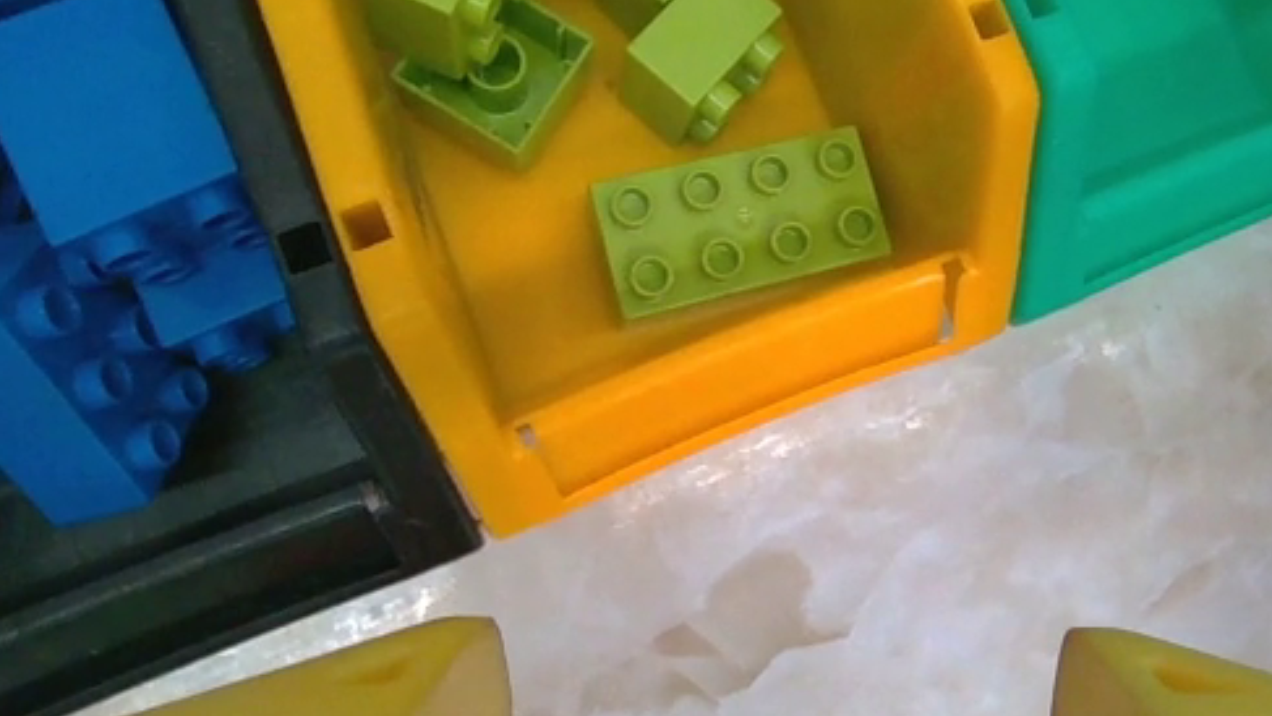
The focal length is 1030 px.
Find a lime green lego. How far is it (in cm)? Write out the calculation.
Position in the image: (766, 215)
Edge pixels: (607, 254), (873, 187)
Size in the image = √((873 − 607)² + (254 − 187)²) = 274 px
True size ≈ 6.3 cm
Depth = focal length × true size / size in the image = 1030 × 6.3 / 274 = 23.7 cm
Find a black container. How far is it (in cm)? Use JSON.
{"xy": [50, 612], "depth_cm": 17.6}
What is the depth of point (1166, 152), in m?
0.276
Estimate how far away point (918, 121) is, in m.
0.215
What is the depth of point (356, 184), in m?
0.160
